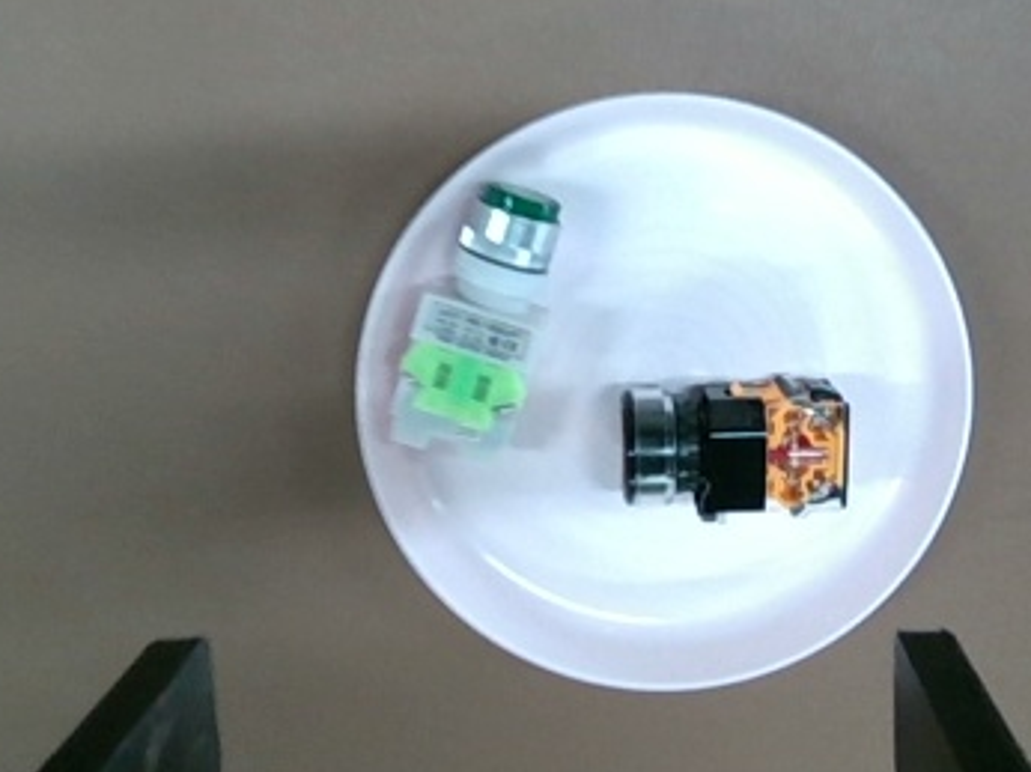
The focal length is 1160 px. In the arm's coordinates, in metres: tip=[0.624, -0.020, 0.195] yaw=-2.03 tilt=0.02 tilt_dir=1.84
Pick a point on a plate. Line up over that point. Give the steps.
Plate: at (731, 245)
Spot straight below the gripper: (596, 344)
Error right in the picture ≈ 0.042 m
Error up in the picture ≈ 0.031 m
Picture right, in the arm's axes = (cos(yaw), sin(yaw)) = (cos(-2.03), sin(-2.03)) = (-0.443, -0.896)
Picture up, in the arm's axes = (-sin(yaw), cos(yaw)) = (0.896, -0.443)
Move = error right × picture right + error up × picture up = 0.042 × (-0.443, -0.896) + 0.031 × (0.896, -0.443) = (0.009, -0.051) m
Goal = tip + move = (0.624, -0.020) + (0.009, -0.051) = (0.633, -0.071) m
Length of the move = √(0.009² + (-0.051)²) = 0.052 m
Lined up to begin with (within 0.02 m)? 0.052 ≥ 0.02, so no
